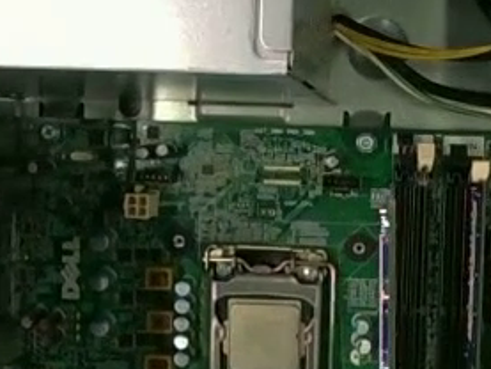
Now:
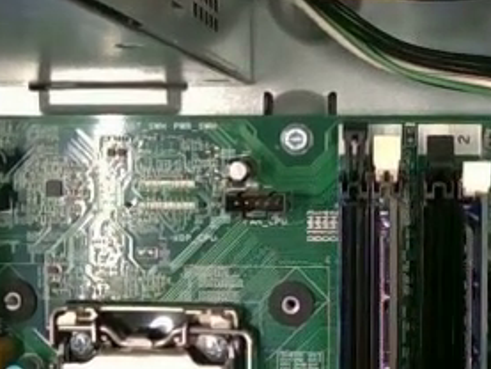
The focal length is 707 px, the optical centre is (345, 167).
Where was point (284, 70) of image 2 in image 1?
[356, 95]
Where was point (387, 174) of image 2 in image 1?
[425, 167]
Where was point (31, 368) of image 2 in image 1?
[191, 284]
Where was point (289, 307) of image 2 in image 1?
[358, 250]
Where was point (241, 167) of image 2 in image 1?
[334, 160]
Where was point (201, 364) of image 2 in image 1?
[301, 284]
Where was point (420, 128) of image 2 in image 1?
[445, 138]
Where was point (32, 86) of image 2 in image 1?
[190, 102]
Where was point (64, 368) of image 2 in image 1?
[213, 284]
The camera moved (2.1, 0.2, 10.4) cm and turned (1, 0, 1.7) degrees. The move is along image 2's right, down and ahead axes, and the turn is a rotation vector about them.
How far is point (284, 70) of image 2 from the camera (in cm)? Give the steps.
Match in image 1: (356, 95)
Lens distortion: small
Without the rotation = (356, 95) rotated by (-1, 0, -1.7) degrees = (354, 107)
Parallax in x = 354 - 284 = 70 px
Pixels from centre = 354 - 345 = 9 px
Depth = (focal length × move right - pixels from centre × move ahead) / parallax = (707 × 2.1 - 9 × 10.4) / 70 = (1484.7 - 93.6) / 70 = 1391.1 / 70 = 19.9 cm
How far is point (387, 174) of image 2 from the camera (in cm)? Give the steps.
Match in image 1: (425, 167)
Lens distortion: small
Without the rotation = (425, 167) rotated by (-1, 0, -1.7) degrees = (425, 177)
Parallax in x = 425 - 387 = 38 px
Pixels from centre = 425 - 345 = 80 px
Depth = (focal length × move right - pixels from centre × move ahead) / parallax = (707 × 2.1 - 80 × 10.4) / 38 = (1484.7 - 832) / 38 = 652.7 / 38 = 17.2 cm
